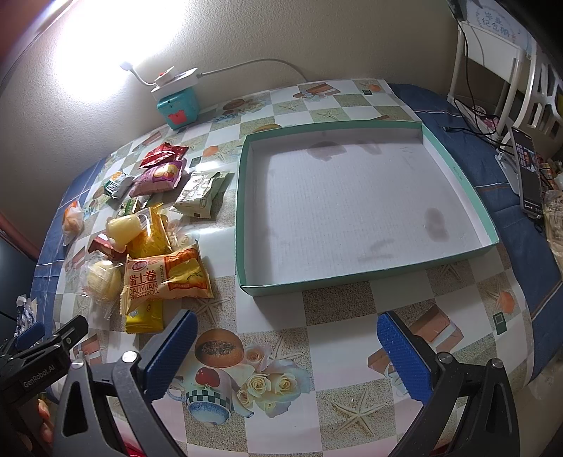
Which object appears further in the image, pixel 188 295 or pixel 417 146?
pixel 417 146

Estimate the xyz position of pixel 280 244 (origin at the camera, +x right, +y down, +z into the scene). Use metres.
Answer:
(-0.005, -0.003, 0.231)

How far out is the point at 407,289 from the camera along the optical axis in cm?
19.0

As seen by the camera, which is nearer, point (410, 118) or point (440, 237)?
point (440, 237)

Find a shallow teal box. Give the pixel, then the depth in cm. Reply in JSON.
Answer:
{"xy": [352, 207], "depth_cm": 23.9}

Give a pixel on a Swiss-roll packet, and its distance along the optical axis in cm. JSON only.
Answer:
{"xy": [165, 281], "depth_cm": 18.9}

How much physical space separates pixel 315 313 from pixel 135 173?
1.475 ft

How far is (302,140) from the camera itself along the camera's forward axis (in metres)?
0.30

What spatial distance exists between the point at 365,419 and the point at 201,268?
8.71 inches

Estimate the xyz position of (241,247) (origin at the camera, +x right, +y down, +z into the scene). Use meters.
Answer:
(-0.044, 0.000, 0.214)

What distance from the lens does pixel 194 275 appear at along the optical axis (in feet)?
0.68

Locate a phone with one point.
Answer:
(528,176)

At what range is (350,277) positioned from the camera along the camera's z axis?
178 millimetres

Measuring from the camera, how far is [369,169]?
0.27 metres

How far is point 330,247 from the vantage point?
0.725ft

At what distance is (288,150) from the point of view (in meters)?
0.30

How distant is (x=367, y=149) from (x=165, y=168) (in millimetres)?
312

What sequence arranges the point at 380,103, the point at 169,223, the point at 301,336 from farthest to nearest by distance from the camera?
1. the point at 380,103
2. the point at 169,223
3. the point at 301,336

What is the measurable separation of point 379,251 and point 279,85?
472mm

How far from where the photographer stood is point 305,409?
0.15 m
